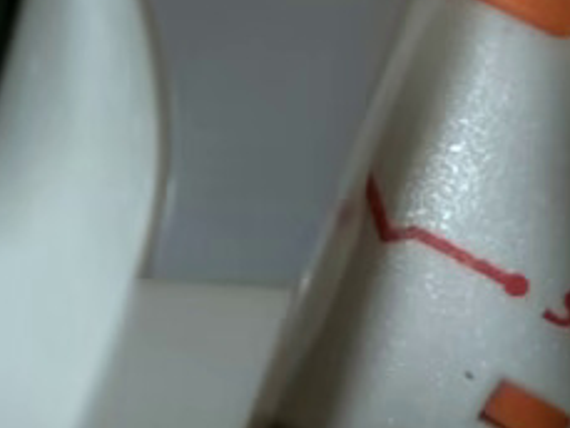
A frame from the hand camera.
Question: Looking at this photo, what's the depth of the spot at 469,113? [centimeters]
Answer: 6.4 cm

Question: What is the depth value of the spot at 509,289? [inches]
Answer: 2.6 in

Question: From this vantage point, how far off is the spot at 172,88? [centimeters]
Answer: 3.6 cm

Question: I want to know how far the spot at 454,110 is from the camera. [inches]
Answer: 2.5 in

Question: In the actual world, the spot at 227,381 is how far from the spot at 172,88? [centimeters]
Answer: 1.8 cm

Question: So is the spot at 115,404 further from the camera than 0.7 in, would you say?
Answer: Yes

